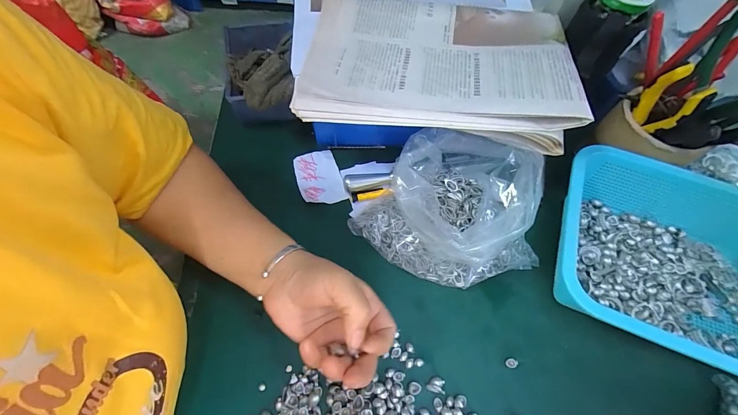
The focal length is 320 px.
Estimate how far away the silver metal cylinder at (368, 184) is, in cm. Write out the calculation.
Endpoints: (343, 183), (391, 181)
Real size ≈ 5.8 cm
Size in the image = √((391 − 343)² + (183 − 181)²) = 48 px
Distance from the camera = focal length × real size / size in the image = 320 × 5.8 / 48 = 38.7 cm
